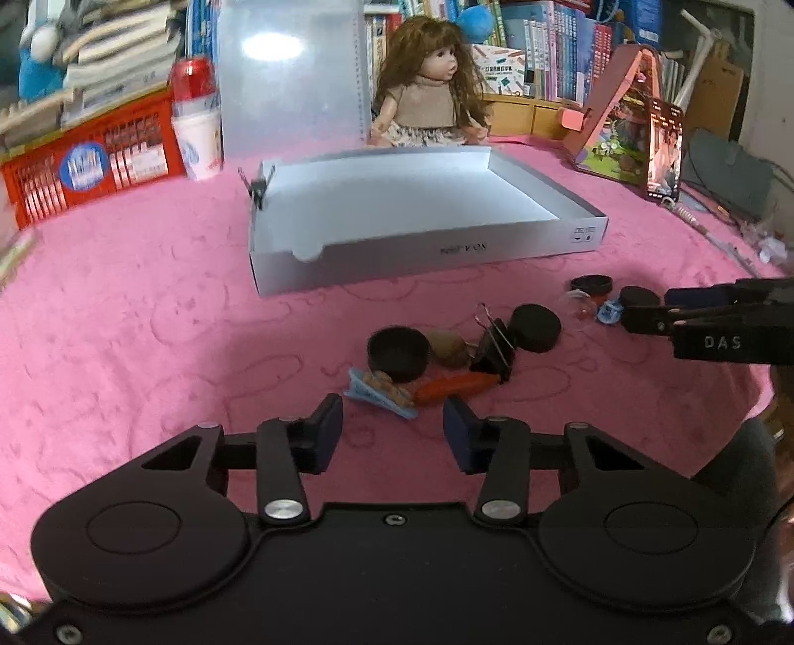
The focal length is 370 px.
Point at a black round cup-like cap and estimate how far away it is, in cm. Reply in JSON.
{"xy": [398, 352], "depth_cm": 19.7}
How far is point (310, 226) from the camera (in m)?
0.32
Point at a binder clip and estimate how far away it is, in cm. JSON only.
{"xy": [495, 354], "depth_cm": 19.3}
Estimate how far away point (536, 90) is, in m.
0.60
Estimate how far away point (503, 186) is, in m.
0.42
